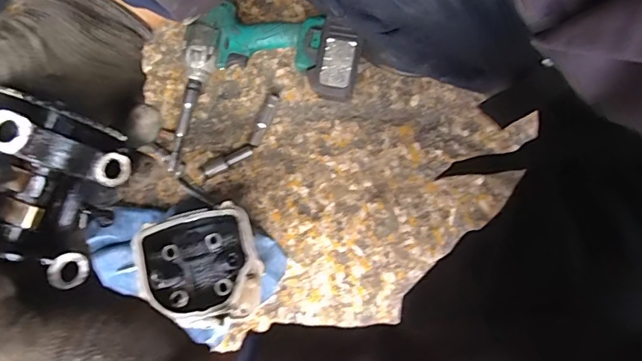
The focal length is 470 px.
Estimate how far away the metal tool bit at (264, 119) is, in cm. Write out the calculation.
Opposite edges: (276, 91), (253, 147)
Physical size ≈ 8.4 cm
Size in pixels = √((276 - 253)² + (147 - 91)²) = 61 px
Depth = focal length × physical size / size in pixels = 470 × 8.4 / 61 = 64.7 cm
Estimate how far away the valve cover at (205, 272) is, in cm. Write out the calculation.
Opposite edges: (135, 264), (263, 264)
Physical size ≈ 15.5 cm
Size in pixels = 263 - 135 = 128 px
Depth = focal length × physical size / size in pixels = 470 × 15.5 / 128 = 56.9 cm
